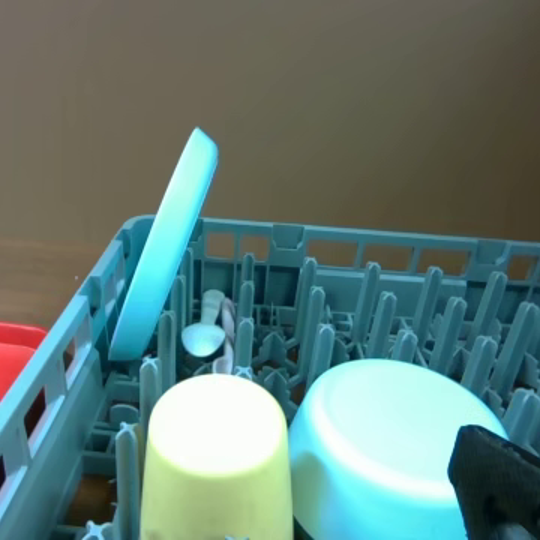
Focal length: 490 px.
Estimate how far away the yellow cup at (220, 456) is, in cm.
20.4
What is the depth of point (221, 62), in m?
0.545
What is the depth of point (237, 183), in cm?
60.1
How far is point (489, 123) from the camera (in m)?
0.549
